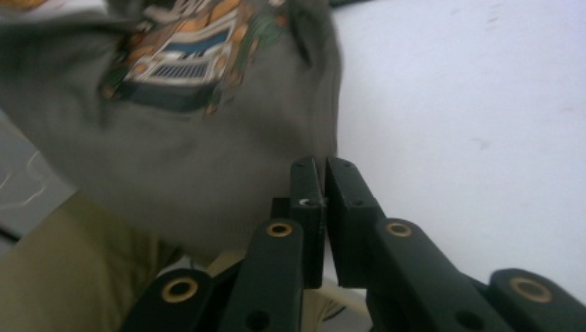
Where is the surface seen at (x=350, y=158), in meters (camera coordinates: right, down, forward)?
(0.034, -0.004, 0.176)

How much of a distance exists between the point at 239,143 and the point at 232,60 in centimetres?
7.0

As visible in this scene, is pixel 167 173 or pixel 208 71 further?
pixel 208 71

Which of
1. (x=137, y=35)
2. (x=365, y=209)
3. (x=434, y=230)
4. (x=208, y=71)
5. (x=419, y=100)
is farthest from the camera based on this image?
(x=137, y=35)

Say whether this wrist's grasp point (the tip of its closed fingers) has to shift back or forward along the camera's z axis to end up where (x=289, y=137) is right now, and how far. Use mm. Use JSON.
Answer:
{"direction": "forward", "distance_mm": 49}

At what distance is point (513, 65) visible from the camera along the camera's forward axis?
194 millimetres

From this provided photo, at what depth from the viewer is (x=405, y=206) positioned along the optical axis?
154 millimetres

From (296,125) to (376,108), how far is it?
63 millimetres

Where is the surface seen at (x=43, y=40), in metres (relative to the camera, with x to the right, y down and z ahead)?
(-0.180, -0.090, 0.215)

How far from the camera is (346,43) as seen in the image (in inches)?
9.22

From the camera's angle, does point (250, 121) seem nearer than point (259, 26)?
Yes

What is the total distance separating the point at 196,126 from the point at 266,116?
1.92 inches

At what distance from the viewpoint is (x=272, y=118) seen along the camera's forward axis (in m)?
0.168

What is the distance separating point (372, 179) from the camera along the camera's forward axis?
0.545ft

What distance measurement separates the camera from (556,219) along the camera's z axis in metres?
0.139

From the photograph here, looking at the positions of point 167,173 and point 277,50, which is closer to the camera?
point 167,173

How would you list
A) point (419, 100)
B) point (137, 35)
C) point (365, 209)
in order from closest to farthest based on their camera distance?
point (365, 209)
point (419, 100)
point (137, 35)

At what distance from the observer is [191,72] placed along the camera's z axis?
0.215 m

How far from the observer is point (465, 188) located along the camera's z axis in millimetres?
154

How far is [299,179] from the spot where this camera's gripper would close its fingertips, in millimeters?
19

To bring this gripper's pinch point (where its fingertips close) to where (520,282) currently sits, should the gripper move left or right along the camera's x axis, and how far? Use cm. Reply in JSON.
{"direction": "right", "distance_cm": 3.4}

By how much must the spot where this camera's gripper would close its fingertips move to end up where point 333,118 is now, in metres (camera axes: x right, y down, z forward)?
(0.013, -0.032, 0.050)

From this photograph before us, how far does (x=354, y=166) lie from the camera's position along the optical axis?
0.103 m

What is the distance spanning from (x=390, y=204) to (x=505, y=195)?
0.056 meters

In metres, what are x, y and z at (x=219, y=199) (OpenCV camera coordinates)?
(-0.039, 0.018, 0.160)
